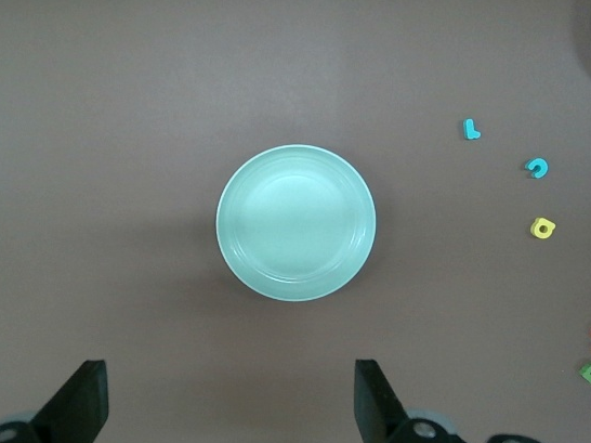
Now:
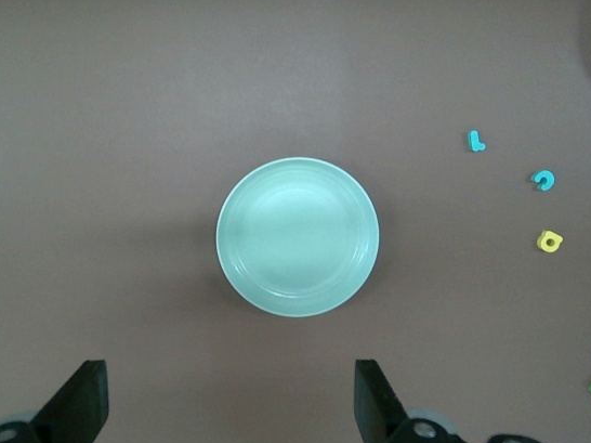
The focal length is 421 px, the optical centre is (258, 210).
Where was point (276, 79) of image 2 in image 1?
[275, 68]
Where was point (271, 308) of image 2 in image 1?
[269, 292]
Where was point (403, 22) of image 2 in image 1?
[400, 11]
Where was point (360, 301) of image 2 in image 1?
[358, 287]
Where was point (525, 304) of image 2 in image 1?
[518, 290]
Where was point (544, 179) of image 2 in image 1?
[538, 167]
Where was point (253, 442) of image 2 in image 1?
[252, 424]
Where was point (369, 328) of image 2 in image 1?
[366, 313]
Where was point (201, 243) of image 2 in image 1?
[202, 229]
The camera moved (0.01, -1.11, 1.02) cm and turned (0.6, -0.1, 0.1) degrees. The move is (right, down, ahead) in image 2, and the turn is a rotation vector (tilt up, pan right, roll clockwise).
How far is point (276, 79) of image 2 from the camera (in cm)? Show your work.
Same point in image 1: (275, 68)
Lens distortion: small
With the camera's turn undone = (275, 68) rotated by (-0.6, 0.1, -0.1) degrees = (275, 73)
Parallax in y = 73 − 79 = -6 px, too small to triangulate
Depth ≈ 51.1 cm
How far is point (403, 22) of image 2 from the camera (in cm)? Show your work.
Same point in image 1: (400, 11)
Lens distortion: small
With the camera's turn undone = (400, 11) rotated by (-0.6, 0.1, -0.1) degrees = (400, 16)
Parallax in y = 16 − 22 = -6 px, too small to triangulate
Depth ≈ 50.2 cm
